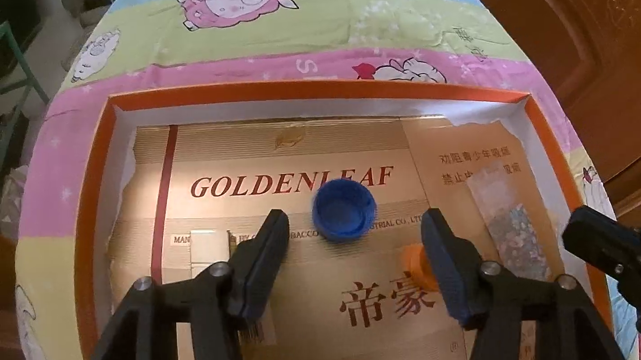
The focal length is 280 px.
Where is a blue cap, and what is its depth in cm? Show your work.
Pixel: (343, 206)
Opposite edges: (344, 178), (344, 241)
Size in pixels = 241 - 178 = 63 px
True size ≈ 3.0 cm
Distance from the camera = focal length · true size / size in pixels = 280 · 3.0 / 63 = 13.3 cm
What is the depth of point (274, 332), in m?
0.10
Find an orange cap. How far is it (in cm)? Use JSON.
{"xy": [416, 259], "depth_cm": 12.3}
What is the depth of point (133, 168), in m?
0.12
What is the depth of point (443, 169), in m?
0.17
